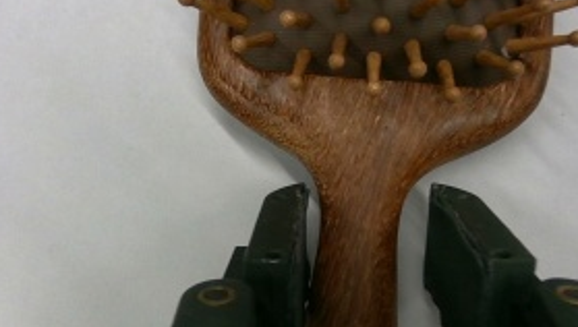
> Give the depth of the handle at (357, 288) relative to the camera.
80 millimeters
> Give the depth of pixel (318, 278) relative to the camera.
84 millimeters
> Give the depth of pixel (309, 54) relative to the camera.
88 millimeters
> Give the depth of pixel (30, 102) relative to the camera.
126 millimeters
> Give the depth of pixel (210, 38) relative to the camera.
95 millimeters
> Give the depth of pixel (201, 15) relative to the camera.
98 millimeters
